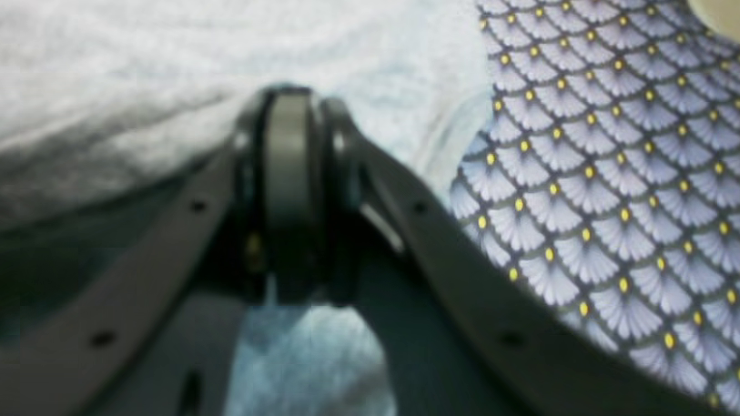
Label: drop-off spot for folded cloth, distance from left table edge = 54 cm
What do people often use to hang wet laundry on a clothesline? Clothes pegs
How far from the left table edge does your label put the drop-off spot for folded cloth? The label puts it 54 cm from the left table edge.
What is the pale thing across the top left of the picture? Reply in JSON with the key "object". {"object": "light grey-blue fabric"}
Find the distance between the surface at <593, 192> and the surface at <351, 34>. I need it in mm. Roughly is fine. 157
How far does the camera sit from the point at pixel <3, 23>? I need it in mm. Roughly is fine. 191
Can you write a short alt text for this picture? A blurry dark gripper over pale grey-blue fabric, next to a surface with a scalloped fan pattern.
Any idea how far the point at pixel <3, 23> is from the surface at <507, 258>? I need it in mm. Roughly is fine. 250
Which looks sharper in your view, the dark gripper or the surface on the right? The surface on the right looks sharper, while the dark gripper is blurry.
